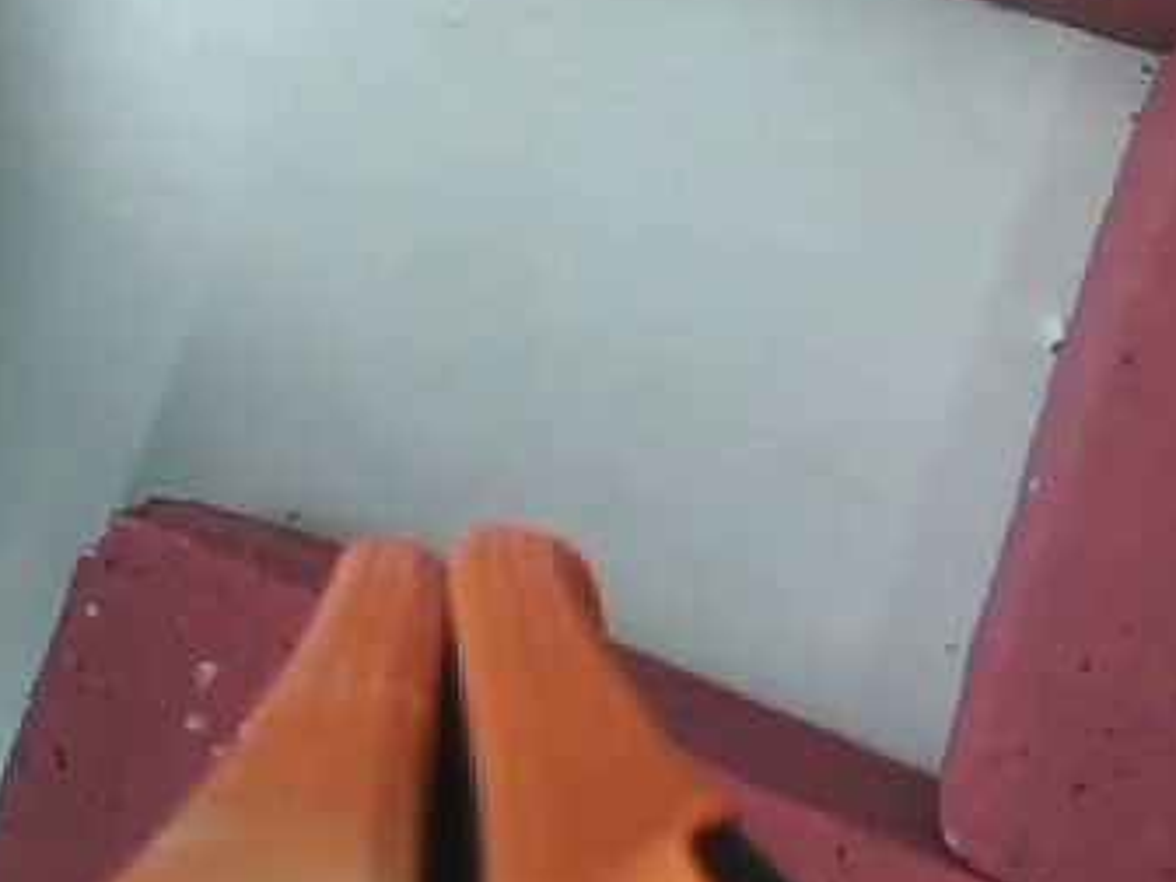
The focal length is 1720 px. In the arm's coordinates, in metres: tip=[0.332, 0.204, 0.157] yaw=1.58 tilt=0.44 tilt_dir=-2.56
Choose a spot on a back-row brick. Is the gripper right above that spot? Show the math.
Back-row brick: at (103, 827)
Where the gripper would land: (693, 415)
Offset right in the picture ≈ -0.081 m
Offset up in the picture ≈ -0.058 m
Picture right, in the arm's axes = (cos(yaw), sin(yaw)) = (cos(1.58), sin(1.58)) = (-0.009, 1.000)
Picture up, in the arm's axes = (-sin(yaw), cos(yaw)) = (-1.000, -0.009)
Move = offset right * picture right + offset up * picture up = -0.081 * (-0.009, 1.000) + (-0.058) * (-1.000, -0.009) = (0.059, -0.080) m
Goal = tip + move = (0.332, 0.204) + (0.059, -0.080) = (0.391, 0.124) m
Length of the move = sqrt(0.059^2 + (-0.080)^2) = 0.099 m
Lined up (within 0.02 m)? 0.099 >= 0.02, so no
